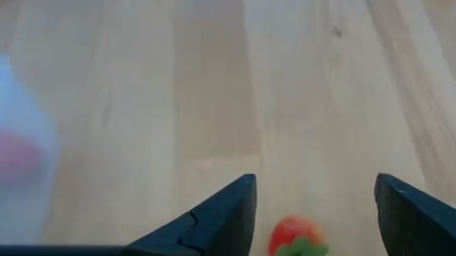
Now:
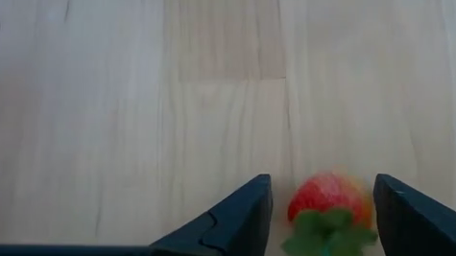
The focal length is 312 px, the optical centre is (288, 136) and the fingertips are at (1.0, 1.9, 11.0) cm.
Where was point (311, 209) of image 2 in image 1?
[281, 243]
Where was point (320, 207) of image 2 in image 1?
[287, 241]
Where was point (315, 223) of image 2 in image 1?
[285, 253]
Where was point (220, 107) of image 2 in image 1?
[215, 176]
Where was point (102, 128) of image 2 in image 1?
[133, 195]
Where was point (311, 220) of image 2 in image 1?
[282, 251]
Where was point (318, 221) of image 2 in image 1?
[286, 251]
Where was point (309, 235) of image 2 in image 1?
out of view
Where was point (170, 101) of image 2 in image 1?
[179, 174]
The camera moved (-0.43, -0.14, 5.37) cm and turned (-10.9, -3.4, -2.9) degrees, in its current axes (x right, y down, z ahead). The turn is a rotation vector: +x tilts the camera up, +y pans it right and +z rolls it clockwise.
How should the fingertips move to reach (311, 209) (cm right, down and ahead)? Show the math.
Match in image 1: (281, 243)
Lens distortion: small
Corrected for the turn = (281, 243) rotated by (10.9, 3.4, 2.9) degrees = (296, 180)
Parallax in y = 180 - 209 = -29 px
Pixels from centre = 180 - 136 = 44 px
Depth = (focal length · move down - pixels from centre · move ahead) / parallax = (312 · (-0.14) - 44 · 5.37) / (-29) = (-43.68 - 236.28) / (-29) = -279.96 / (-29) = 9.7 cm
Right of the camera = (x - centre x) · depth / focal length = (311 - 288) · 9.7 / 312 = 0.7 cm
Down from the camera = (y - centre y) · depth / focal length = (209 - 136) · 9.7 / 312 = 2.3 cm
Offset = (right, down, depth) - fingertips = (0.7, 2.3, 9.7) - (1.0, 1.9, 11.0) = (-0.3, 0.4, -1.3) cm
Would closing now pinch that exact spot? yes
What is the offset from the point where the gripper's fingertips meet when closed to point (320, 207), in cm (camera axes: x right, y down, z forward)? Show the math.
Match in image 1: (287, 241)
Lens distortion: small
Corrected for the turn = (287, 241) rotated by (10.9, 3.4, 2.9) degrees = (302, 179)
Parallax in y = 179 - 207 = -28 px
Pixels from centre = 179 - 136 = 43 px
Depth = (focal length · move down - pixels from centre · move ahead) / parallax = (312 · (-0.14) - 43 · 5.37) / (-28) = (-43.68 - 230.91) / (-28) = -274.59 / (-28) = 9.8 cm
Right of the camera = (x - centre x) · depth / focal length = (320 - 288) · 9.8 / 312 = 1.0 cm
Down from the camera = (y - centre y) · depth / focal length = (207 - 136) · 9.8 / 312 = 2.2 cm
Offset = (right, down, depth) - fingertips = (1.0, 2.2, 9.8) - (1.0, 1.9, 11.0) = (0.0, 0.3, -1.2) cm
Would closing now pinch that exact spot? yes
